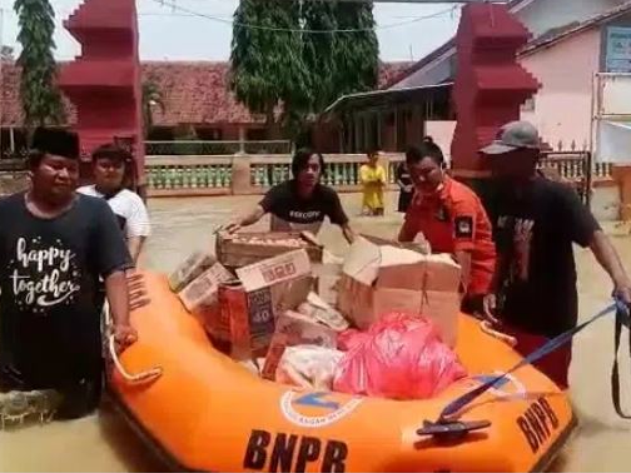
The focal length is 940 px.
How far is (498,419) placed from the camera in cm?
349

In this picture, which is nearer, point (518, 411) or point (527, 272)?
point (518, 411)

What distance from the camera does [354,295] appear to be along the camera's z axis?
4.28m

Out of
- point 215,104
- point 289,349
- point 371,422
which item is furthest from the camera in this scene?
point 215,104

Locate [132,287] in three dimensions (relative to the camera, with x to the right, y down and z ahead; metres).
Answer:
(-1.00, 0.28, 5.15)

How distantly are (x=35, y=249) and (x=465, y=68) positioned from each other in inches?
274

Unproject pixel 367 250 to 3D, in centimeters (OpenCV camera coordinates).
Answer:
(24, 7, 430)

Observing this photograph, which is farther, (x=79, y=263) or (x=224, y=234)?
(x=224, y=234)

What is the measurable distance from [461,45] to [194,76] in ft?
85.3

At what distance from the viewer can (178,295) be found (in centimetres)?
491

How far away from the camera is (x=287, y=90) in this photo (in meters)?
29.9

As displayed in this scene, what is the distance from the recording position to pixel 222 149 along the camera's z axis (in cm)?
2936

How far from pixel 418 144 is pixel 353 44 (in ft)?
87.6

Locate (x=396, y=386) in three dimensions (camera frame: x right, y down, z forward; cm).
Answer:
(32, 59, 371)

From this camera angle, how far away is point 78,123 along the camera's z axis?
843 cm

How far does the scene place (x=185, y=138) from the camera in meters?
32.8

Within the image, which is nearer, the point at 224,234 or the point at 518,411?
the point at 518,411

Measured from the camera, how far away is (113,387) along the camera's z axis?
4.41 meters

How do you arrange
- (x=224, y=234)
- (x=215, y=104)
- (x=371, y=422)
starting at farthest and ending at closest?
(x=215, y=104)
(x=224, y=234)
(x=371, y=422)

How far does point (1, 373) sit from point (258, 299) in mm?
1211

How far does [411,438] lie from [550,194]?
1.45 metres

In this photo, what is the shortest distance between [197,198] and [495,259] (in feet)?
55.5

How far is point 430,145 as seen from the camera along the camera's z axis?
492cm
